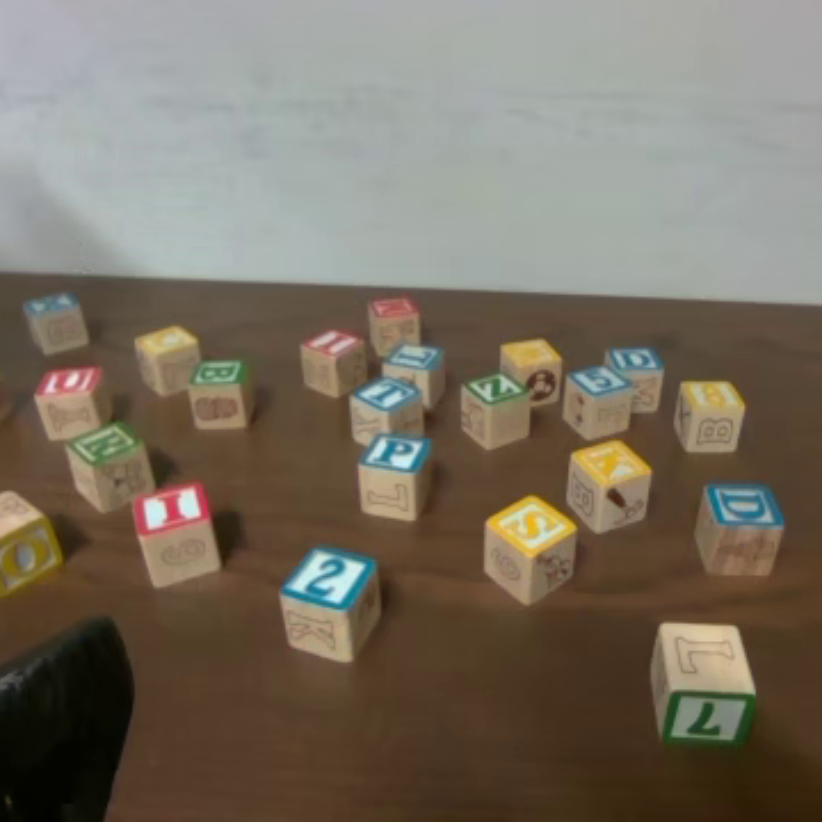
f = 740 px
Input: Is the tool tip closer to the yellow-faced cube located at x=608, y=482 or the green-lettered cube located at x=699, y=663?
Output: green-lettered cube
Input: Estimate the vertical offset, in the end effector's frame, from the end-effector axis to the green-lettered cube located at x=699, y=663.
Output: down 11.5 cm
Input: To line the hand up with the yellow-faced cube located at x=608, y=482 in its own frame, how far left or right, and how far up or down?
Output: right 5.2 cm, down 10.3 cm
